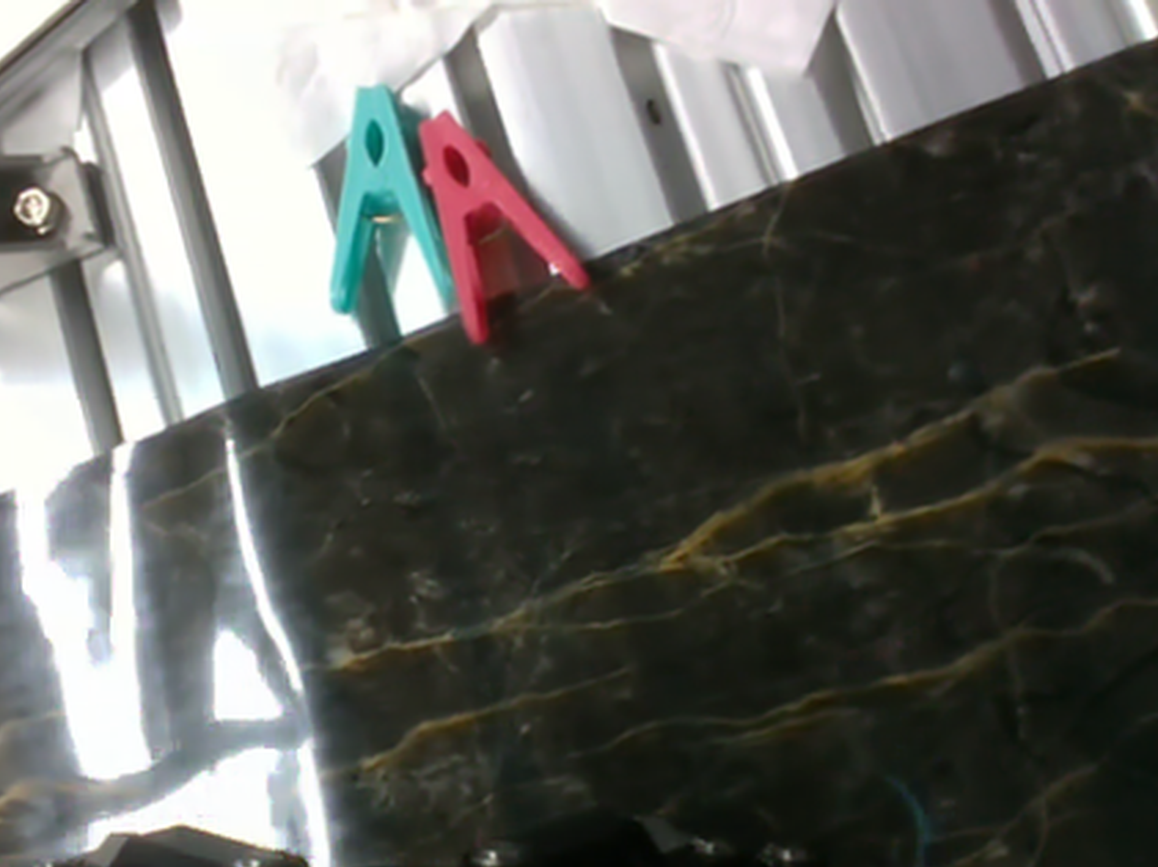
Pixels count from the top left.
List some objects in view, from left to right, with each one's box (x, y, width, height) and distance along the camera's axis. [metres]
- teal plastic clothespin: [330, 85, 124, 229]; 0.302 m
- red plastic clothespin: [418, 113, 173, 231]; 0.293 m

